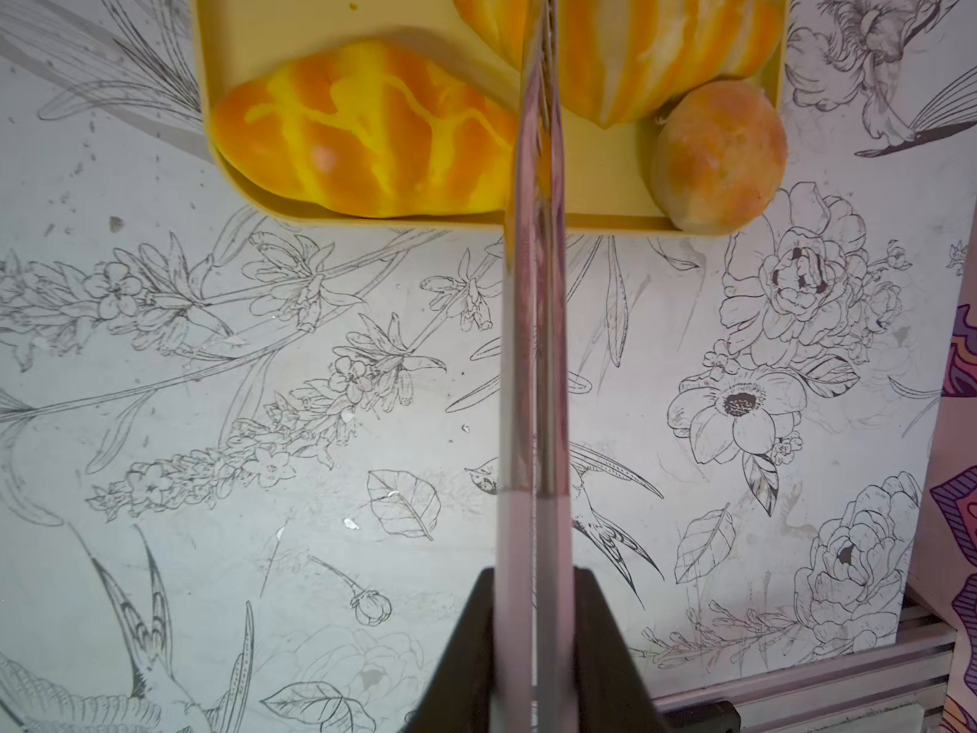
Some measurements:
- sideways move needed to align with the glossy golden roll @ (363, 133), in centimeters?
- Left 6.7 cm
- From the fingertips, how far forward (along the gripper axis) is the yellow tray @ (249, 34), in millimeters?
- 146 mm
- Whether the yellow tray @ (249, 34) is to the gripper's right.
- No
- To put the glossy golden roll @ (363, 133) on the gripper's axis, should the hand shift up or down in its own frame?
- Up
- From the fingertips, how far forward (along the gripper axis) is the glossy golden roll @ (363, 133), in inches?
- 4.4 in
